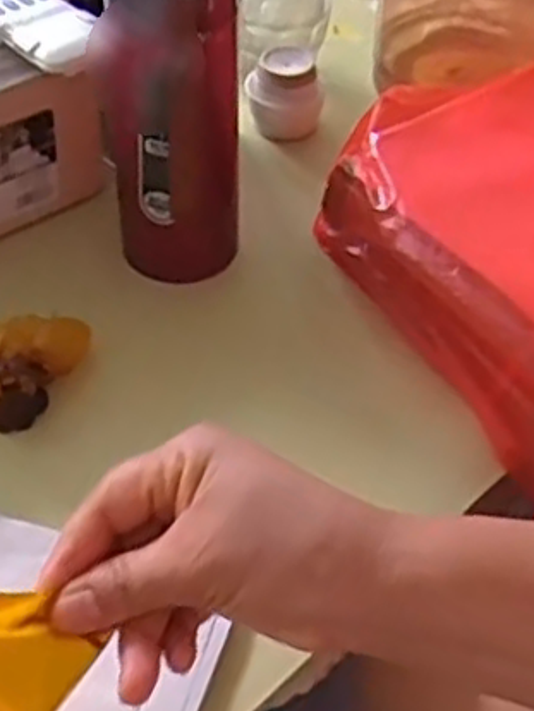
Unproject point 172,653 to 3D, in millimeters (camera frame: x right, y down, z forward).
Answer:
(-33, 104, 369)

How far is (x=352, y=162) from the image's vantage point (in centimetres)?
54.4

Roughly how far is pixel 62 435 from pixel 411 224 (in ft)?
0.672

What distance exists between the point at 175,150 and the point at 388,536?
237 mm

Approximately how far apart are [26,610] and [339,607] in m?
0.108

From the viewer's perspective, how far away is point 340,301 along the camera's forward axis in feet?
1.883

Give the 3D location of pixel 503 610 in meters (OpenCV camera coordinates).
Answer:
(0.080, 0.086, 0.350)

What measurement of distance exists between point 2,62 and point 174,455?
286mm

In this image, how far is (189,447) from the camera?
375mm

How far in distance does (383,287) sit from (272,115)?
16.9 centimetres

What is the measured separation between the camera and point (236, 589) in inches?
13.68

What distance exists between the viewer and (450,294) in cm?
49.3

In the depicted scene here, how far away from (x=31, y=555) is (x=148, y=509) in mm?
106

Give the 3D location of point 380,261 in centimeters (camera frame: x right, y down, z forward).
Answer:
(6.0, -5.0, 53.2)

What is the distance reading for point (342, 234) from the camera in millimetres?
562

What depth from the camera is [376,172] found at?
52.7 centimetres

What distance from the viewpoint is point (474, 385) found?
1.659 ft

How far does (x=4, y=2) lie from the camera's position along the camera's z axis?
55.2 cm

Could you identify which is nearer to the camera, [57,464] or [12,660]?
[12,660]
